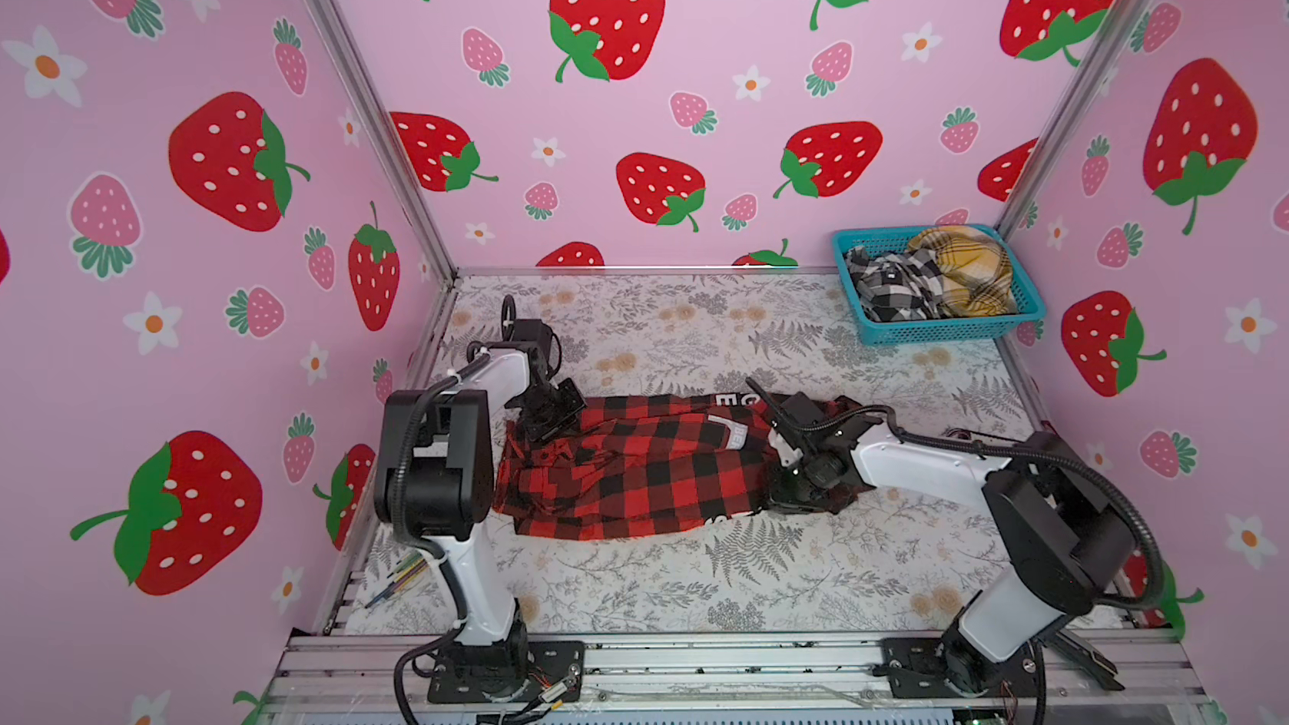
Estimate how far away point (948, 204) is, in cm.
115.2
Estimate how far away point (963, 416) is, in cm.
100.8
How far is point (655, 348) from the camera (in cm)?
110.4
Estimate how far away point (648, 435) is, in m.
0.93
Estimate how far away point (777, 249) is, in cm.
124.1
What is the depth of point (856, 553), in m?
0.86
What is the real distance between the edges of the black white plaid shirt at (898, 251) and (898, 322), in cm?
17.6
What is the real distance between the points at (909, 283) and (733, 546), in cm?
59.7
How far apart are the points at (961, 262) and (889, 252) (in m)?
0.14
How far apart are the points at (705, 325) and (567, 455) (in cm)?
38.6
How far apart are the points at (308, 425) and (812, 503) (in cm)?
73.7
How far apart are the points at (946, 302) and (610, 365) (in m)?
0.67
